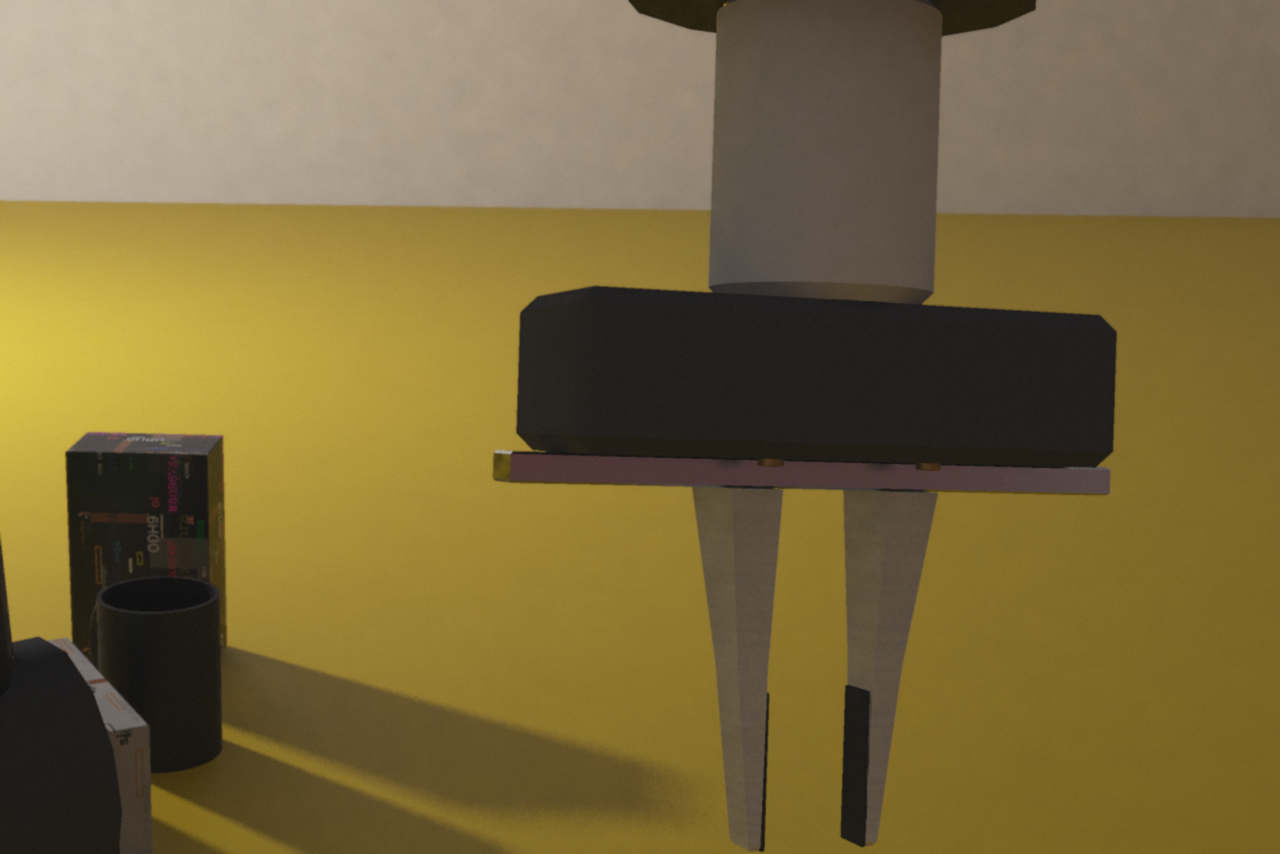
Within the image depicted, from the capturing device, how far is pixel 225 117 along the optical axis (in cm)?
417.1

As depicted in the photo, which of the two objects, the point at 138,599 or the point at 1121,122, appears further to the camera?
the point at 1121,122

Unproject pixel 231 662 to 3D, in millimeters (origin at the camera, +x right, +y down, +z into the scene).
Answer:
(-308, 177, 1486)

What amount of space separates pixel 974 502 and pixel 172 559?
885mm

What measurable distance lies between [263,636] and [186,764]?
0.864ft

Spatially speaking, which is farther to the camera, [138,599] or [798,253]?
[138,599]

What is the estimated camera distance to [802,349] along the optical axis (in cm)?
37.5

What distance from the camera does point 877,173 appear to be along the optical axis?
37.9 centimetres

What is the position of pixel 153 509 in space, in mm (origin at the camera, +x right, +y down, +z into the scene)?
(-353, 60, 1433)

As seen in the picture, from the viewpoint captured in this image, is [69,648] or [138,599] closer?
[69,648]

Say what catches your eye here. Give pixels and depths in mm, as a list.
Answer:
- mug (164, 663): 1266 mm

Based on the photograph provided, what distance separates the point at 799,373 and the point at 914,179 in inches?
1.79

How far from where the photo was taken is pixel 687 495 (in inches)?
78.63

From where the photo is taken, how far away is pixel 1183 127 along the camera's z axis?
447.7 cm

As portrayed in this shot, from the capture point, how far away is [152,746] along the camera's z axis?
1.28 metres

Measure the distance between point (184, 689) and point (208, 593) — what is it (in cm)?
7.3

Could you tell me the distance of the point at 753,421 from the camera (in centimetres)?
37.1

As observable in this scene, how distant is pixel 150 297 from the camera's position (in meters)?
3.04
